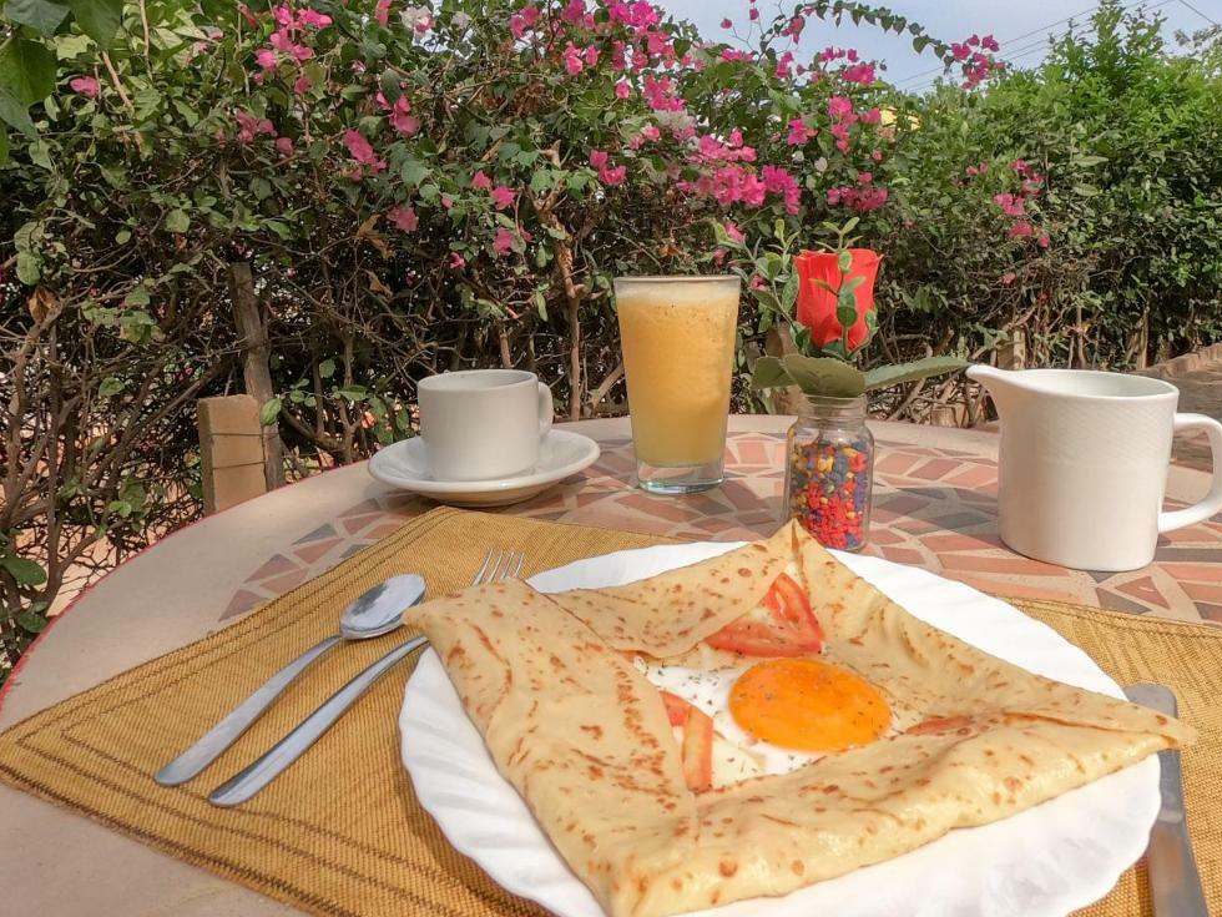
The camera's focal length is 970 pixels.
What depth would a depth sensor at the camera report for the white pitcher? Approx. 44.3 centimeters.
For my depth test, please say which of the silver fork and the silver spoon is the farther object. The silver spoon.
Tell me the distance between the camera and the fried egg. Approx. 32.0 centimeters.
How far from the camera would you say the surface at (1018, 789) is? Approx. 25.2 centimeters.
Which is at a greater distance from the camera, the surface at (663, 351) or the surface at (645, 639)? The surface at (663, 351).
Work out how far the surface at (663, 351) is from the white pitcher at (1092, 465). Approx. 23.7 centimeters.
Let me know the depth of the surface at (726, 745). Approx. 30.8 centimeters.
